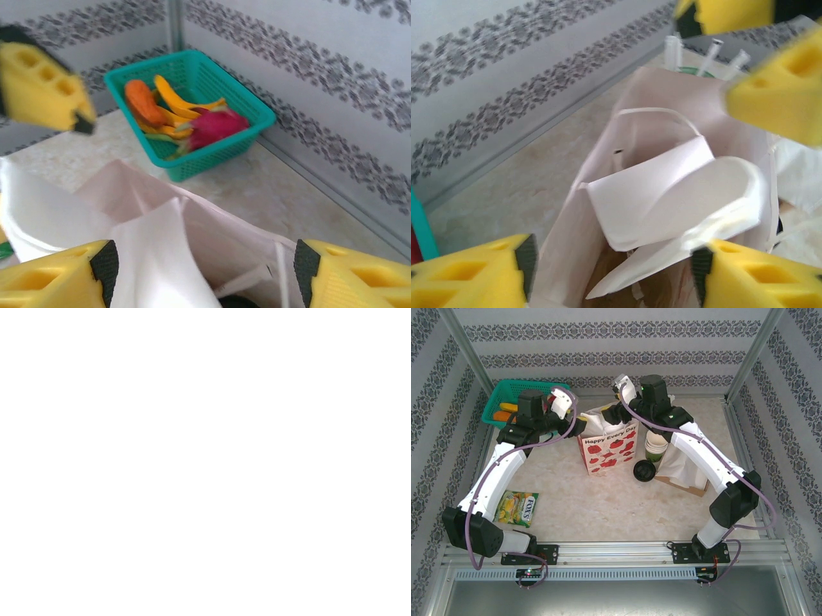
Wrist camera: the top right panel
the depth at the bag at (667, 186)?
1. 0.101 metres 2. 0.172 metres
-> 2.
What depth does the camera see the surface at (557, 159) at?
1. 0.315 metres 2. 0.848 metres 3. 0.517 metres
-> 3.
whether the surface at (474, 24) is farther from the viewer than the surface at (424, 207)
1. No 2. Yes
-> 1.
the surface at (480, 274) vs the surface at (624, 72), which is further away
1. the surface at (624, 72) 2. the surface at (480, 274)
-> 1.
